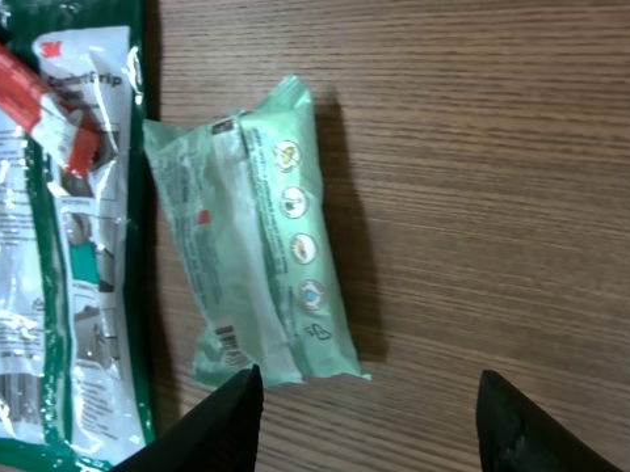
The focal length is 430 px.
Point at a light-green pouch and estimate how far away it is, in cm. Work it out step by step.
Location: (234, 168)
Edges: (227, 118), (275, 382)
Size in pixels = √((275 - 227)² + (382 - 118)²) = 268 px
Physical size ≈ 11.6 cm
Depth = focal length × physical size / size in pixels = 430 × 11.6 / 268 = 18.6 cm
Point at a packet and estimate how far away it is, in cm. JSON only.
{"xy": [59, 203], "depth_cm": 23.2}
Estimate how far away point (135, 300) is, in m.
0.225
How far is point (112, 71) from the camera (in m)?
0.207
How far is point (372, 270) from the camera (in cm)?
18.7
